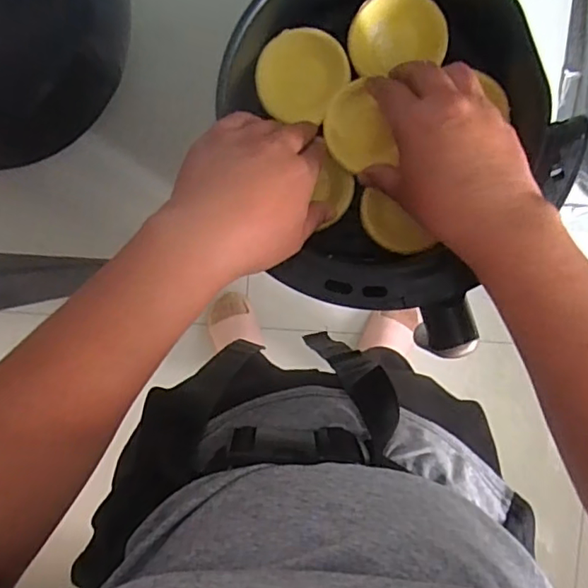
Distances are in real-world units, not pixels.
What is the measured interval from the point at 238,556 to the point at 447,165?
0.756 ft

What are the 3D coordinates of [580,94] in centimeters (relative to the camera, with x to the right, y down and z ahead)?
(23.7, -16.5, 45.8)

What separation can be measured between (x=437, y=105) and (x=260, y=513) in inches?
9.81

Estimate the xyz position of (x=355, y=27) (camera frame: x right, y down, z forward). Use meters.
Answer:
(0.046, -0.200, 0.416)

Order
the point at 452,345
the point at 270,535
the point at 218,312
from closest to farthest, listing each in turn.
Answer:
the point at 270,535 → the point at 452,345 → the point at 218,312

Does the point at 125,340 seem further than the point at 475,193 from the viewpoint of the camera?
No

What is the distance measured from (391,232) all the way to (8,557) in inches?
12.38

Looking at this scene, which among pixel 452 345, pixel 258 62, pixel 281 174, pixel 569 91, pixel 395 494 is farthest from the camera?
pixel 569 91

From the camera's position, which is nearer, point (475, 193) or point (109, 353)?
point (109, 353)

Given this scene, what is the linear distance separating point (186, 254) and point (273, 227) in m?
0.06

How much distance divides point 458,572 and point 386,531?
0.04 meters

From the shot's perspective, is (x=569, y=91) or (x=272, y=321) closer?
(x=569, y=91)

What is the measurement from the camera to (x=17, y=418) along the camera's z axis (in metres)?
0.25

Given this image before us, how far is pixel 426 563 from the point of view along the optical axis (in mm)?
255

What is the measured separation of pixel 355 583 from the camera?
0.19 metres

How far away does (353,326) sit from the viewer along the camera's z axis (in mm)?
1250

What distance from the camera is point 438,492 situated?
31.0cm

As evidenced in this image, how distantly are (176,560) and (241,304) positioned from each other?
97.5 centimetres

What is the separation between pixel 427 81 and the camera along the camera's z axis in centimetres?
34.7

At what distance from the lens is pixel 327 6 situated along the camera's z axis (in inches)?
16.05

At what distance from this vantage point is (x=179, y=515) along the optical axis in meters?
0.29

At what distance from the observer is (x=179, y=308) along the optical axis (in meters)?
0.28

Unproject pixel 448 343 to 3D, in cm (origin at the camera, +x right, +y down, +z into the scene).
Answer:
(10.1, 3.2, 36.2)
